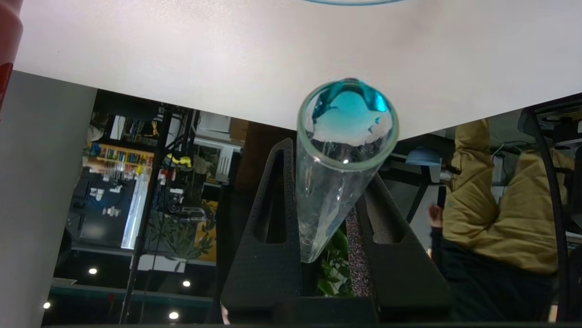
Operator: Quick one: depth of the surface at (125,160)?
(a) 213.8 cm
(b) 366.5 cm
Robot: (a)
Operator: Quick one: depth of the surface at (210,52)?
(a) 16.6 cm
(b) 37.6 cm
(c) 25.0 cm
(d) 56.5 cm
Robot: (c)
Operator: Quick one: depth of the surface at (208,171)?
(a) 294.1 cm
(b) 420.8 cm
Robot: (a)
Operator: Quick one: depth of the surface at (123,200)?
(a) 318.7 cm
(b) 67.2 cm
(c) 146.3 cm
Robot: (a)
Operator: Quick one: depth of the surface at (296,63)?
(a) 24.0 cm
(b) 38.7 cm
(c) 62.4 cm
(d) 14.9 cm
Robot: (a)
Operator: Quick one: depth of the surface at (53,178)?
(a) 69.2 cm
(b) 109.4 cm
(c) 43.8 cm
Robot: (a)
